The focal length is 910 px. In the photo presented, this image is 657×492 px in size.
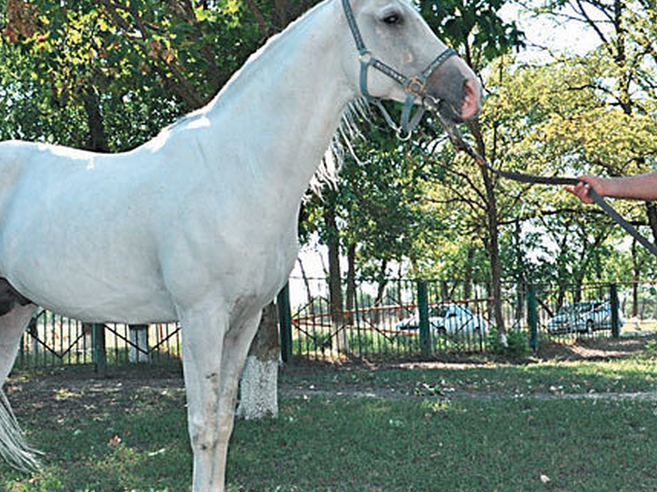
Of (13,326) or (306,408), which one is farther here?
(306,408)

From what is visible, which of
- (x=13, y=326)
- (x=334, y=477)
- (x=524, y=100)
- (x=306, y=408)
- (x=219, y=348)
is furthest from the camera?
(x=524, y=100)

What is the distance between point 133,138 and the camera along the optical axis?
51.7ft

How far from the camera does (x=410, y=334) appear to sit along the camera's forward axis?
61.8 ft

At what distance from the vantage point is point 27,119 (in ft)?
50.1

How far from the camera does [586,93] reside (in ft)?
70.2

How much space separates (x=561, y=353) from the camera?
19.9 meters

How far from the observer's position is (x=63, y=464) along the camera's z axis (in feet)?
21.8

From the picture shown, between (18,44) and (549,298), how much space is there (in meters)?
22.0

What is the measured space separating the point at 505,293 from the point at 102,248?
20.1 m

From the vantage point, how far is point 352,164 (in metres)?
14.2

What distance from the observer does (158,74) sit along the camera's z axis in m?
9.23

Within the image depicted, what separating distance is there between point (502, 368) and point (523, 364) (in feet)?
7.57

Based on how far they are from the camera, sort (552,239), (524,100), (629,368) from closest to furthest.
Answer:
(629,368), (524,100), (552,239)

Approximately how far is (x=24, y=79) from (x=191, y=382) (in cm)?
1270

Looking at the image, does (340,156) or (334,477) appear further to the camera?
(334,477)

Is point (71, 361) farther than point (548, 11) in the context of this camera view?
No

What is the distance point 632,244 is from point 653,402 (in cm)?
2989

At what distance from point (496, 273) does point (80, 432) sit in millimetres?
12408

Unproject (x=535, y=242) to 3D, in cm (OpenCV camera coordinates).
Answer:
(784, -15, 3420)

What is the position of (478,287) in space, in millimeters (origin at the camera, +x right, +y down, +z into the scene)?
(6732, 1878, 40645)

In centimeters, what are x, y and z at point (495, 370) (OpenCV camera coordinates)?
(265, 197, 1436)

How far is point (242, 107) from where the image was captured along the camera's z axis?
4.07 meters
